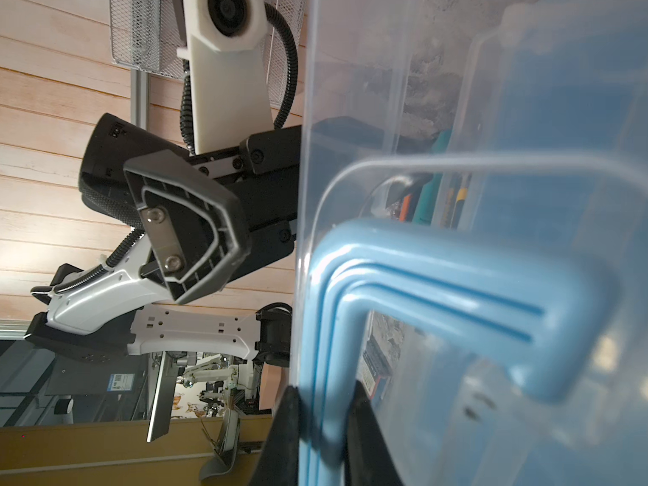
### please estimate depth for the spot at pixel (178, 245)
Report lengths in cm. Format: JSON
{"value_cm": 13}

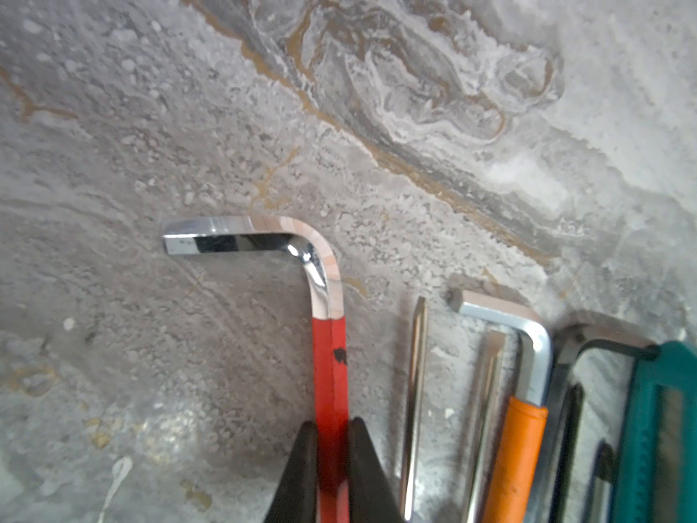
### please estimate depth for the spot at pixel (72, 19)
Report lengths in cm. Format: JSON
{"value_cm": 8}

